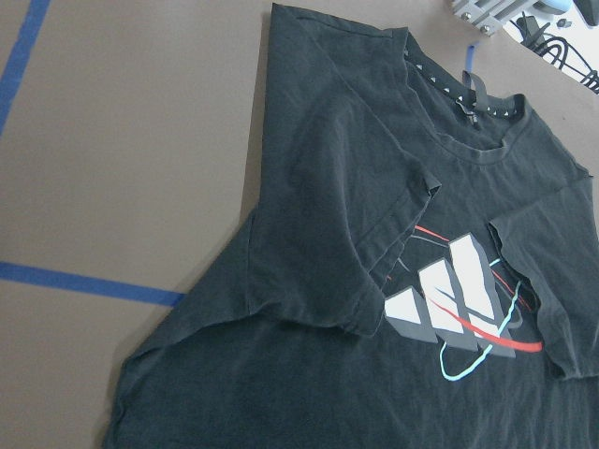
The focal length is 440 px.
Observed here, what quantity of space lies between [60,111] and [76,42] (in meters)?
0.05

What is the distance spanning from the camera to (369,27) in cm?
42.5

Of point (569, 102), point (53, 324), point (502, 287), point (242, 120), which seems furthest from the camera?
point (569, 102)

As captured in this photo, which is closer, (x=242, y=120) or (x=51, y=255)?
(x=51, y=255)

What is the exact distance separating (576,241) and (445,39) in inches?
11.09

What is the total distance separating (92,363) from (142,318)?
0.04 metres

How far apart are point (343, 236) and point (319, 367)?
0.328 feet

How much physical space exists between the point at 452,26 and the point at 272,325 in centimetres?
40.5

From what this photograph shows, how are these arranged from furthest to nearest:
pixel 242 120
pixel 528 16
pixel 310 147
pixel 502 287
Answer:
pixel 528 16
pixel 502 287
pixel 310 147
pixel 242 120

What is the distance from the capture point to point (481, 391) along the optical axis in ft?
1.28

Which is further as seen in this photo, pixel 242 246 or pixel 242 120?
pixel 242 120

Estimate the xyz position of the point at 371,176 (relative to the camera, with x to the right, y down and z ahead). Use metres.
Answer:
(0.063, -0.045, 0.388)

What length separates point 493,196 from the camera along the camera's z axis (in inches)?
18.36

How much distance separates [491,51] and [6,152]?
1.697ft

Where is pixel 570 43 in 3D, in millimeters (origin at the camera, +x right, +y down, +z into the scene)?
(534, -363, 854)

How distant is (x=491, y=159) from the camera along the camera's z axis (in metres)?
0.47

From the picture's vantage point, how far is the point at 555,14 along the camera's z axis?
0.84m

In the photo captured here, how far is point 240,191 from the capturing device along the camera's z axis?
0.32m

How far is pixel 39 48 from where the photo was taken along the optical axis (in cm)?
27.6

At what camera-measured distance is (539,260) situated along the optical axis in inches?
18.58

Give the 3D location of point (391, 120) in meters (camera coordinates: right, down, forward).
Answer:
(0.087, -0.102, 0.414)

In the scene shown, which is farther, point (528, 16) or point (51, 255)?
point (528, 16)

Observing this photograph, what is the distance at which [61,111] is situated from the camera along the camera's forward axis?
27.4 cm
